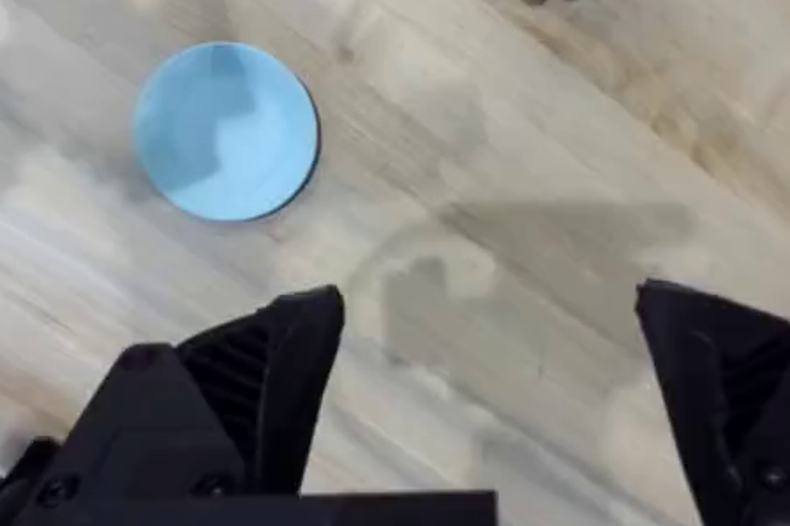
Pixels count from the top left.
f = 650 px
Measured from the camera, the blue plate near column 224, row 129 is 17in away.
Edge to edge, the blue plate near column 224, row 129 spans 5in.
